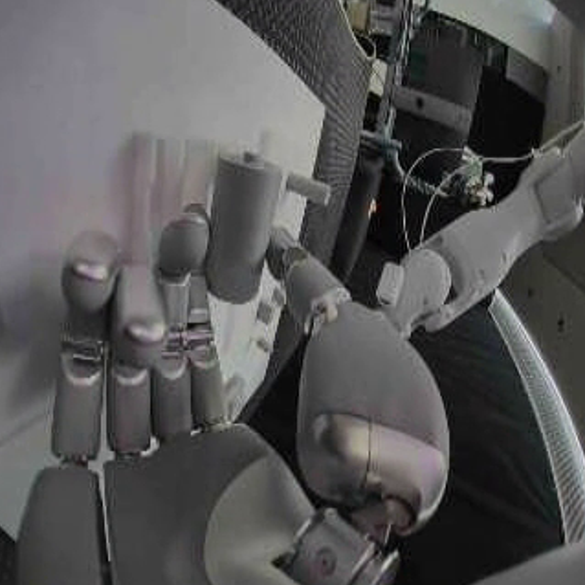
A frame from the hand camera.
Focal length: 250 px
Query: Could you estimate how far point (213, 99) is from the camera?
Result: ~0.116 m
Query: Quick one: depth of point (26, 450)?
Result: ~0.062 m
Query: please estimate depth for point (323, 143)
Result: ~0.335 m
Query: Please determine whether point (353, 244) is closer to the camera than point (353, 153). Answer yes or no.
Result: No
Query: I'm trying to tell which is farther from the camera, point (24, 138) or point (373, 92).
Result: Point (373, 92)
Query: how far between point (353, 153) and point (373, 92)
Result: ~1.427 m
